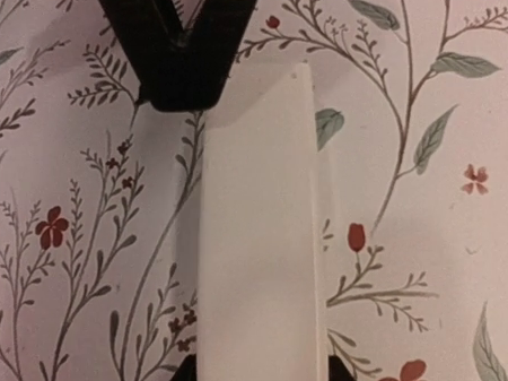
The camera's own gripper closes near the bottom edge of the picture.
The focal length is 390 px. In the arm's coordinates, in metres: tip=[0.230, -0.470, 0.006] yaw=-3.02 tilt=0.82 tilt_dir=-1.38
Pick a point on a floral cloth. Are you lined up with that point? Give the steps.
Floral cloth: pixel (454, 35)
Spot straight below the gripper: (263, 371)
Error right in the picture ≈ 0.077 m
Error up in the picture ≈ 0.116 m
Picture right, in the arm's axes = (cos(yaw), sin(yaw)) = (cos(-3.02), sin(-3.02)) = (-0.993, -0.121)
Picture up, in the arm's axes = (-sin(yaw), cos(yaw)) = (0.121, -0.993)
Move = error right × picture right + error up × picture up = 0.077 × (-0.993, -0.121) + 0.116 × (0.121, -0.993) = (-0.062, -0.125) m
Goal = tip + move = (0.230, -0.470) + (-0.062, -0.125) = (0.168, -0.595) m
Distance to move = √((-0.062)² + (-0.125)²) = 0.140 m
Lined up (within 0.02 m)? 0.140 ≥ 0.02, so no
